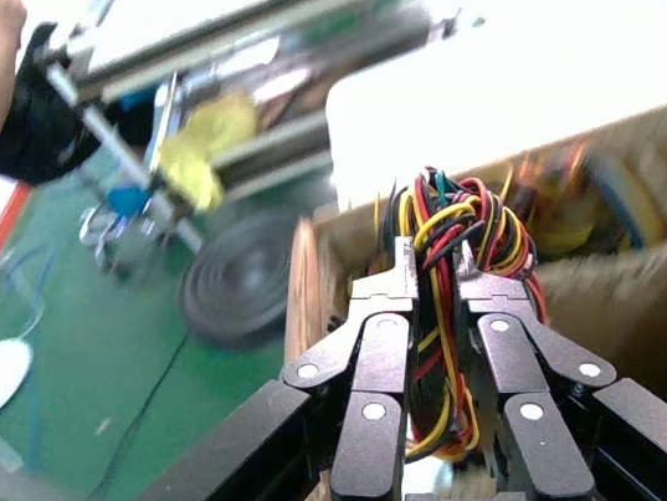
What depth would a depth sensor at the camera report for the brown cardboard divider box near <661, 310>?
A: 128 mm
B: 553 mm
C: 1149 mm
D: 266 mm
D: 266 mm

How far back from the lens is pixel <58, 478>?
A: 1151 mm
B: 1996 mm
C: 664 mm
B: 1996 mm

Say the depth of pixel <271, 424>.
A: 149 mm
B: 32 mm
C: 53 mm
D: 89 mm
D: 89 mm

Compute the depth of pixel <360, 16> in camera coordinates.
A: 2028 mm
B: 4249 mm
A: 2028 mm

